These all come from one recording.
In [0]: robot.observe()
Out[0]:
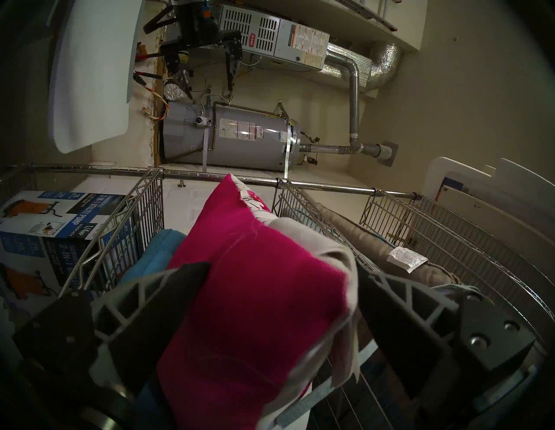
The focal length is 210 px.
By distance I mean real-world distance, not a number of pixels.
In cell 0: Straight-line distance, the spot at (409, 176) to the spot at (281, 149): 1.43 meters.
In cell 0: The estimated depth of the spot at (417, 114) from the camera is 2.07 meters.
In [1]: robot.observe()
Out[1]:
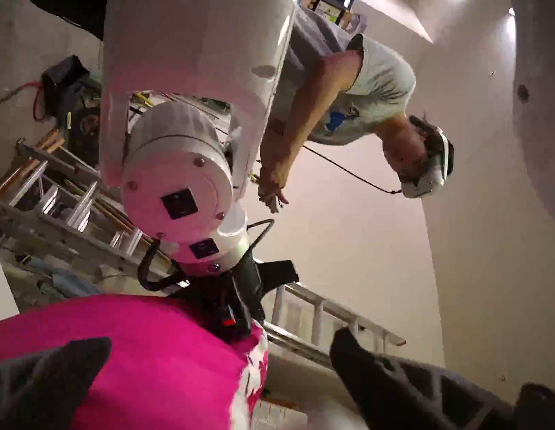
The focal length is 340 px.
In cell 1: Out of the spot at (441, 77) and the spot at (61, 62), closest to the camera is the spot at (61, 62).
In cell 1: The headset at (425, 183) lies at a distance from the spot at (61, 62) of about 1.82 meters.
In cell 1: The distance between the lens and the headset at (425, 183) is 1.18 meters.
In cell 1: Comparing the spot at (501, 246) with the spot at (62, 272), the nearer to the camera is the spot at (62, 272).
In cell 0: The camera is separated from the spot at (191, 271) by 0.09 meters.
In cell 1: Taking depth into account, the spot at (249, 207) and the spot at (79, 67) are 1.42 meters apart.
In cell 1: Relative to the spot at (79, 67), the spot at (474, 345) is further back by 0.64 meters.
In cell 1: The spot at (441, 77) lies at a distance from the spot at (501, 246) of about 2.60 meters.
